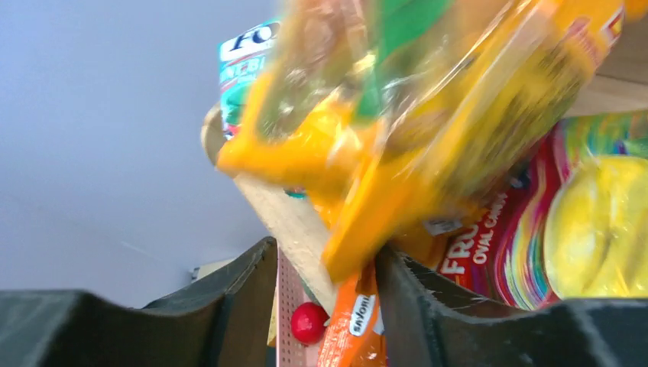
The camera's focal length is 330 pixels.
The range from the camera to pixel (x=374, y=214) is 4.4 inches.
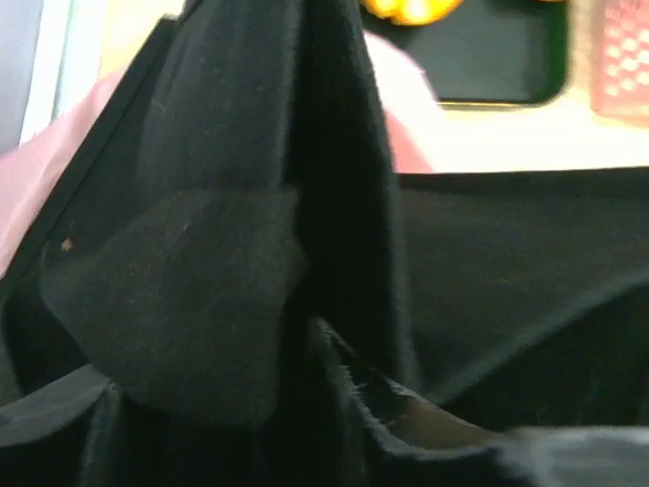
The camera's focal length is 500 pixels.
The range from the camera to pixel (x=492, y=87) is 16.3 inches.
